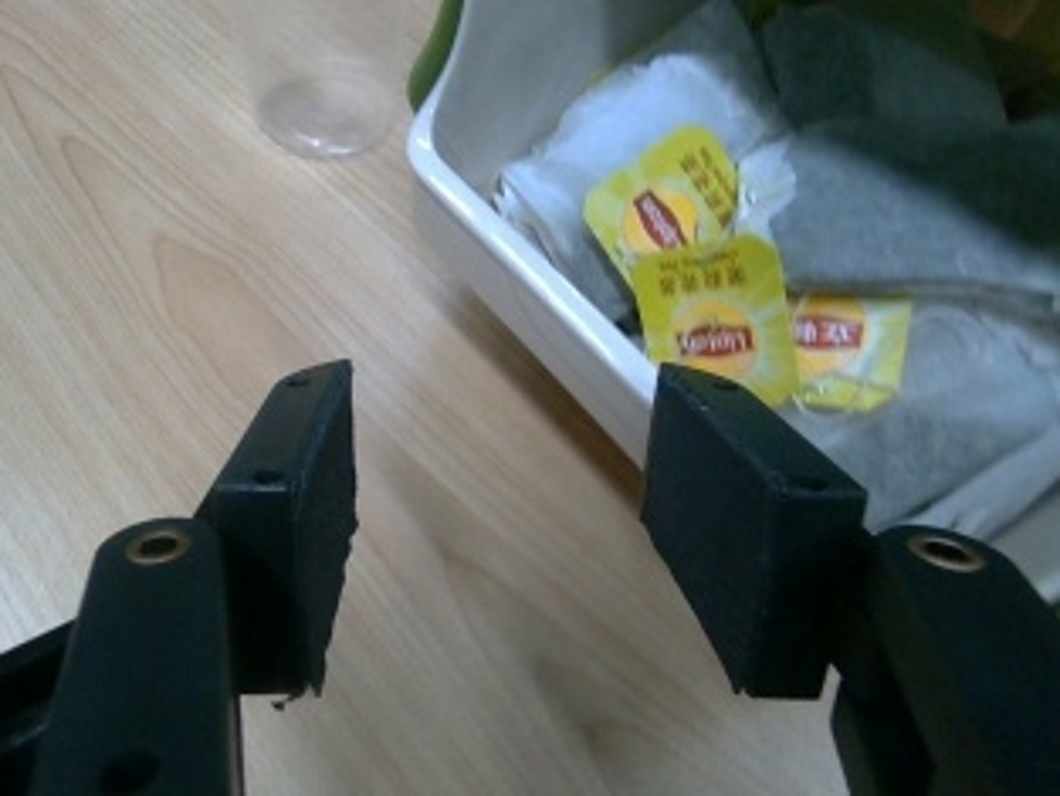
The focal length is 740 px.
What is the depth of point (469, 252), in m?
0.147
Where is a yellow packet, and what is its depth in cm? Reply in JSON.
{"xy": [851, 330], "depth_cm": 13.2}
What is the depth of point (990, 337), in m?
0.127
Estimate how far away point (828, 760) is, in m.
0.148
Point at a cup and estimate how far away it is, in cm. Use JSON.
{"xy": [316, 28], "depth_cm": 20.1}
